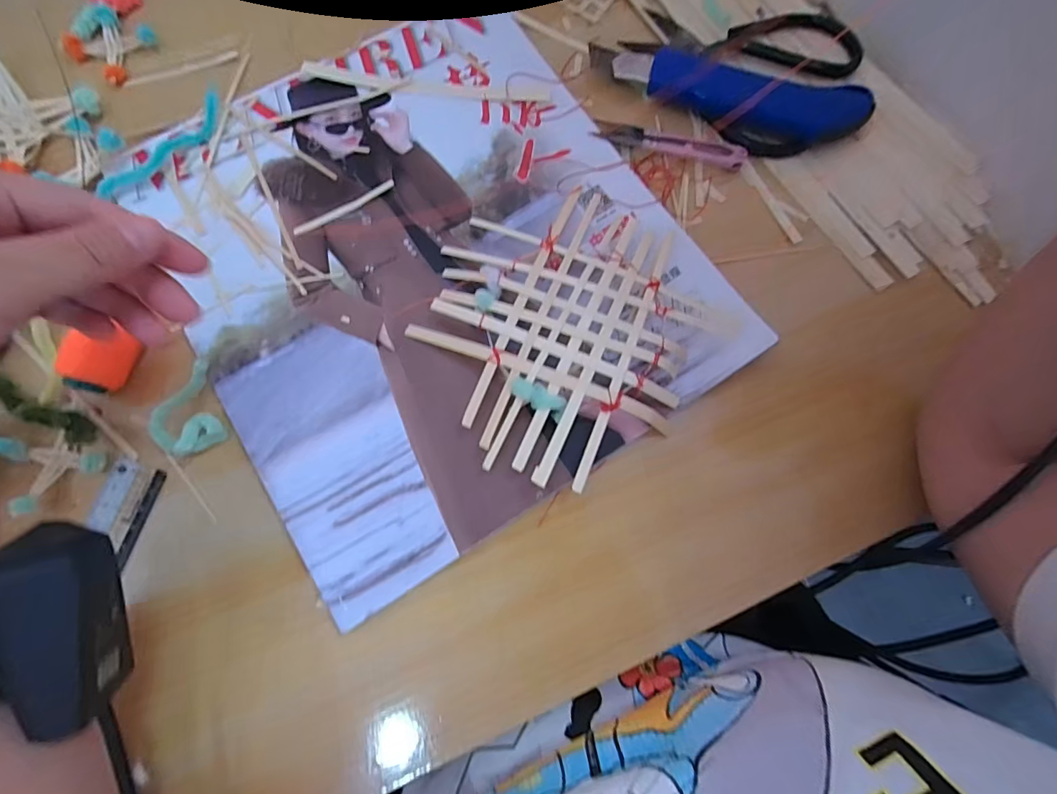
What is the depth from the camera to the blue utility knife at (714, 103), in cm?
32.3
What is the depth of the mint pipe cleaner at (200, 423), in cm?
26.7
